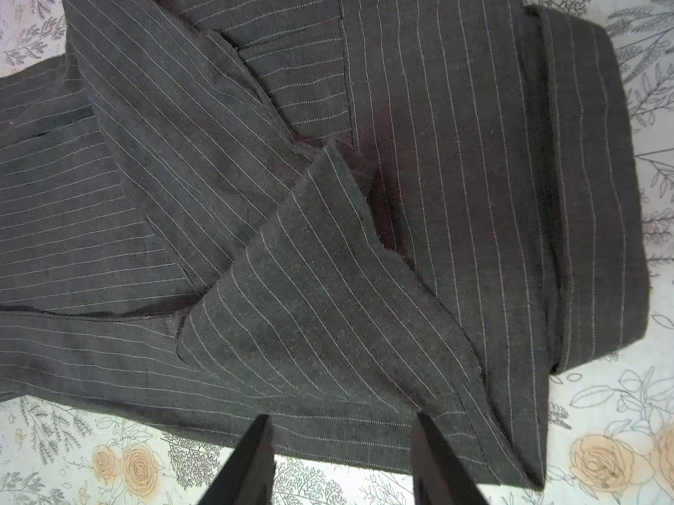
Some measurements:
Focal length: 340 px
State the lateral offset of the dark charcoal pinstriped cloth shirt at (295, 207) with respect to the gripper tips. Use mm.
21 to the left
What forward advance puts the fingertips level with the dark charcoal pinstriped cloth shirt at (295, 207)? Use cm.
9.4
